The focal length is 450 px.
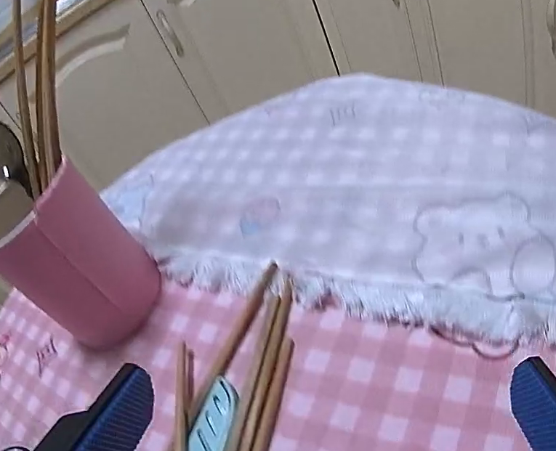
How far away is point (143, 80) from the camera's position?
1.08m

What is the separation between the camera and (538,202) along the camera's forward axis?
0.22 m

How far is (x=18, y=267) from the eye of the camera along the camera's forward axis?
22.1 cm

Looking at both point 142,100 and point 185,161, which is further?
point 142,100

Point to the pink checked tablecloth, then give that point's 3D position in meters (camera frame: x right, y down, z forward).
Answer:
[402, 444], at (0.053, 0.096, 0.175)

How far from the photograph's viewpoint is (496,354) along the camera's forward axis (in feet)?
0.60

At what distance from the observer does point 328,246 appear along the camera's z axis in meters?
0.26

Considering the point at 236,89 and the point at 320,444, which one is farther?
the point at 236,89

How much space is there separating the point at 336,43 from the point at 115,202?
1.04 meters

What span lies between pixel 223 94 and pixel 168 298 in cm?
102.1

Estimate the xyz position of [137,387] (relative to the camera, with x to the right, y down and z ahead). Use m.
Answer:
(-0.036, 0.040, 0.104)

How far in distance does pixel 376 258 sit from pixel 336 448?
4.11 inches

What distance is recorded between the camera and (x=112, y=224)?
0.27 metres

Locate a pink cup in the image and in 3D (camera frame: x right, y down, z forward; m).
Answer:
(79, 269), at (-0.114, 0.024, 0.238)

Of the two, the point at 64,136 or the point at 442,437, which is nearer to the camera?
the point at 442,437

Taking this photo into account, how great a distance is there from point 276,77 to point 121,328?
3.656ft

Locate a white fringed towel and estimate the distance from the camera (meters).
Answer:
[402, 204], 0.259 meters

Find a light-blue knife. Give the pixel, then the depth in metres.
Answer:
[206,450], 0.205 metres

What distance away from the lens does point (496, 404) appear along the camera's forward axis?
0.17 metres

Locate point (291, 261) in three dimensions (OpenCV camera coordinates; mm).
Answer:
(8, 21, 264)

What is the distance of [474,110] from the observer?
0.29 m
